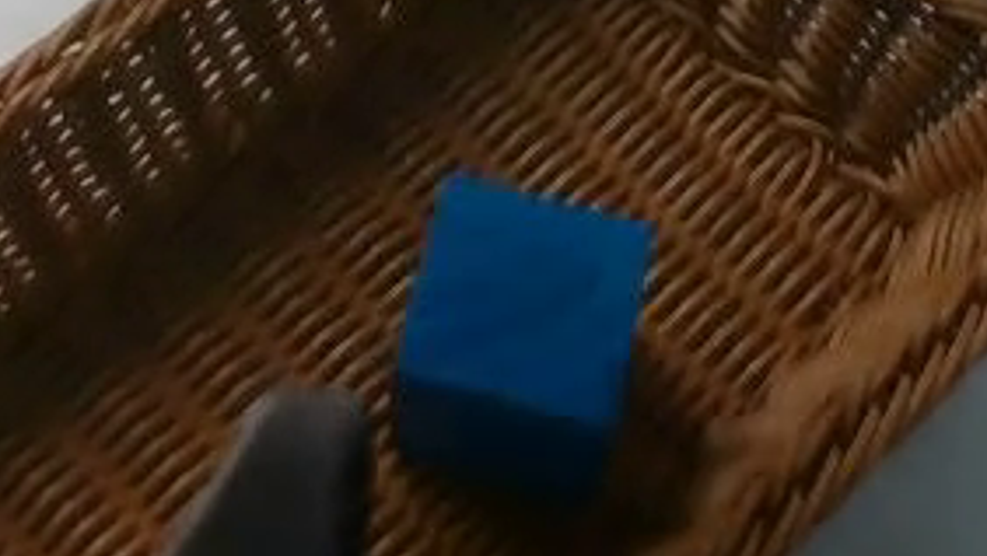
From the image, the width of the blue cube is estimated at 1.9 inches.
The estimated length of the blue cube is 2.7 inches.
In this image, the depth of the blue cube is roughly 18.2 inches.
